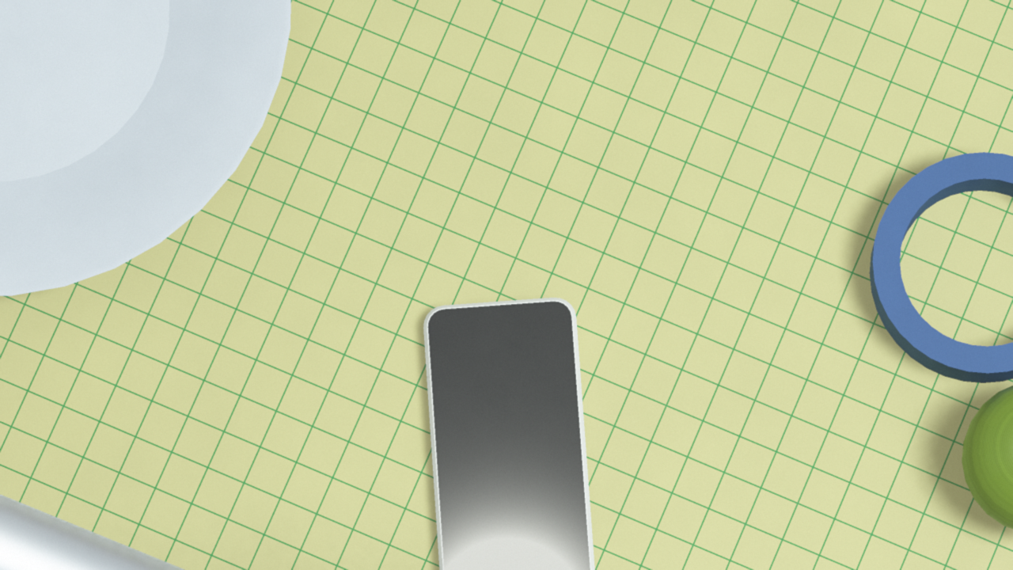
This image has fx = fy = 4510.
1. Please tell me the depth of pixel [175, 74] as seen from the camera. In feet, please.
6.7
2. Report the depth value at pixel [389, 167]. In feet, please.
6.7
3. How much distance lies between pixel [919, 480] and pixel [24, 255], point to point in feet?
1.3
